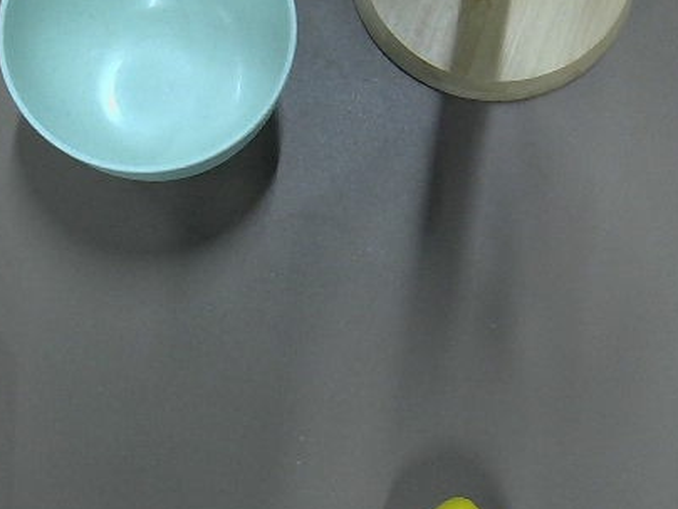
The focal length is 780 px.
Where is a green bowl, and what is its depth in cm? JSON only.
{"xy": [150, 73], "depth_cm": 39.7}
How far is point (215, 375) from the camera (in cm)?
38.3
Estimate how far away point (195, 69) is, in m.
0.397
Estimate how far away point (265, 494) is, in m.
0.376
